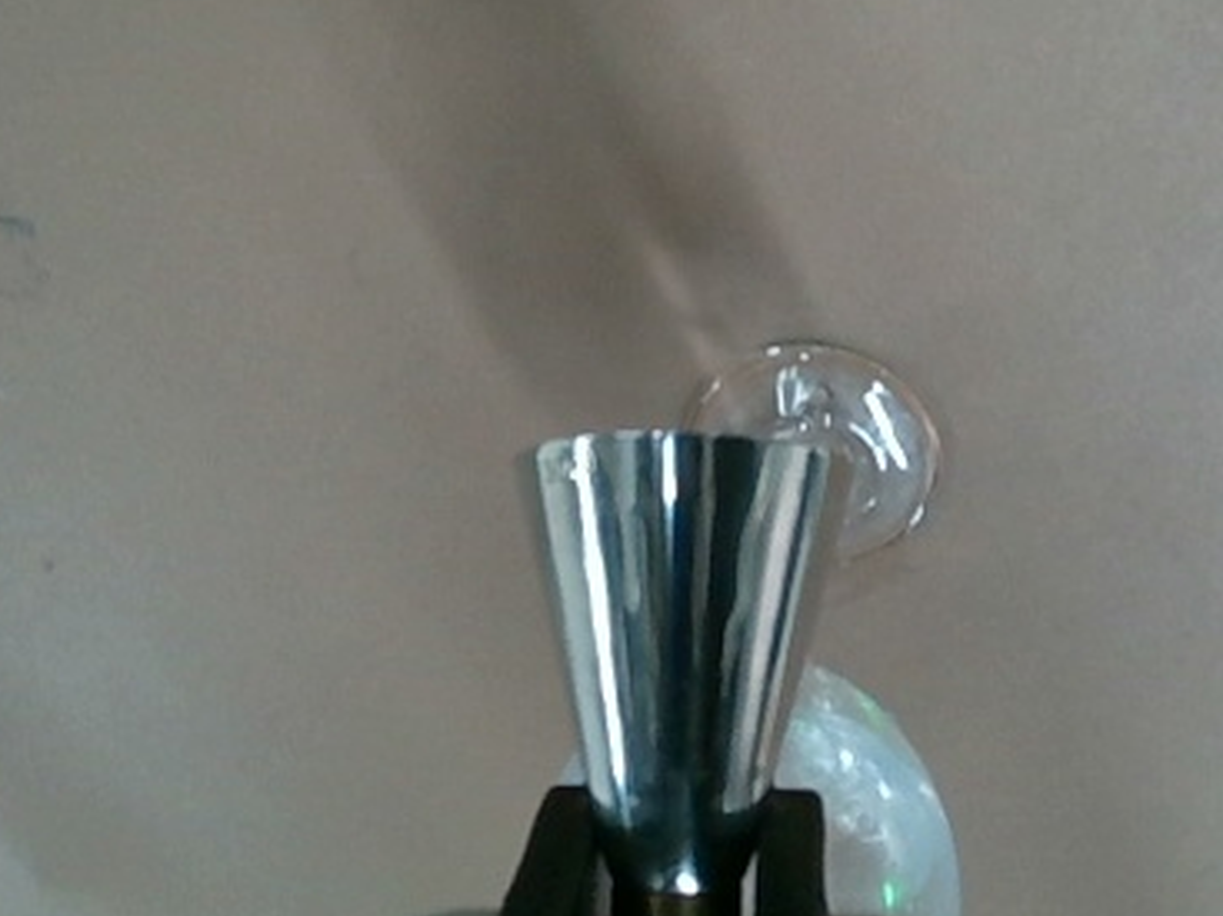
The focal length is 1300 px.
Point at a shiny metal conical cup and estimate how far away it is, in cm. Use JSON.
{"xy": [688, 544], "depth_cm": 13.9}
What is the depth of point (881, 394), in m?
0.332
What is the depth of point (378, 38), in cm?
29.9
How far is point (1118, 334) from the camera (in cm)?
31.6
